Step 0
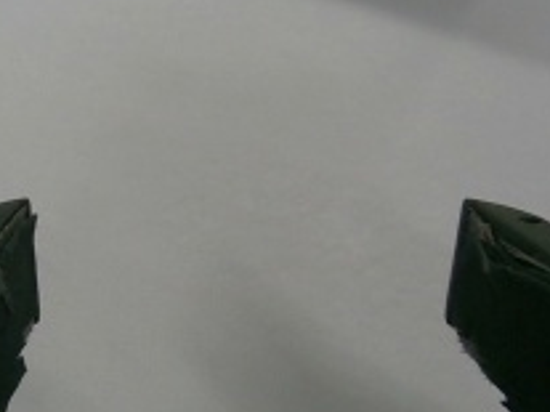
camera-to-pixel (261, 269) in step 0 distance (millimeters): 154
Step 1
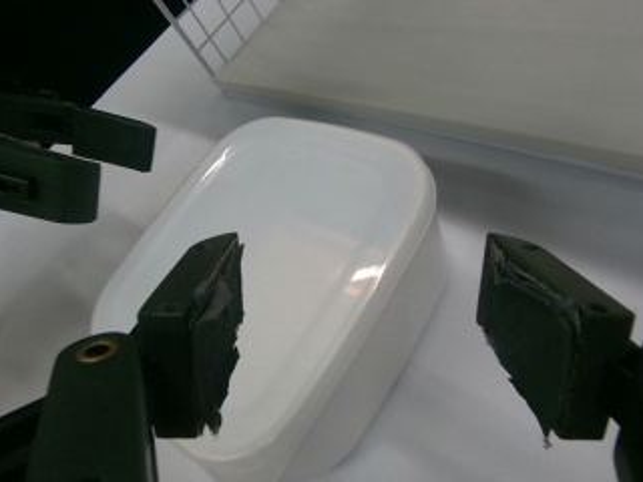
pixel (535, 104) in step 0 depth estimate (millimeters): 188
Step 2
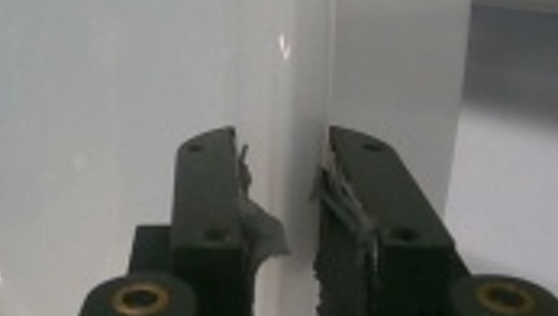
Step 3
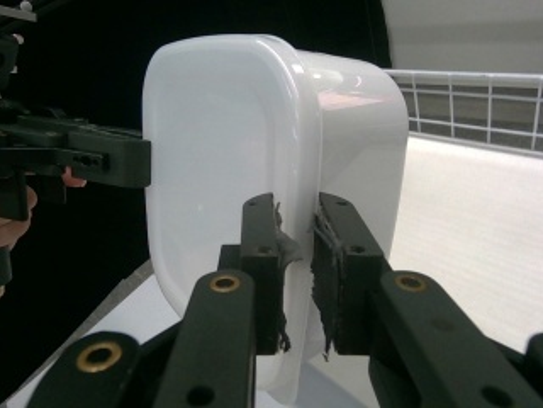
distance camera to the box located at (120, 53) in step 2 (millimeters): 141
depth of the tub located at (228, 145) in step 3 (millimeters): 151
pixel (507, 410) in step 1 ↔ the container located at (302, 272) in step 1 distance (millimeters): 90
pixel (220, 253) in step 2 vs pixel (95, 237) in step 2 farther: pixel (95, 237) in step 2
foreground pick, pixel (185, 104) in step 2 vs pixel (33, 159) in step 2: pixel (185, 104) in step 2
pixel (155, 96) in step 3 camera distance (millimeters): 176
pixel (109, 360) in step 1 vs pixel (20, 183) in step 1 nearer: pixel (109, 360) in step 1
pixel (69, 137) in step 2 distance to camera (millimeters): 163
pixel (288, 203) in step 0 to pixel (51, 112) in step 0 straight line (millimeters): 79
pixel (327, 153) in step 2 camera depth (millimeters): 102
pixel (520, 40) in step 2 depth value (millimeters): 257
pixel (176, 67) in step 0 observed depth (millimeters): 186
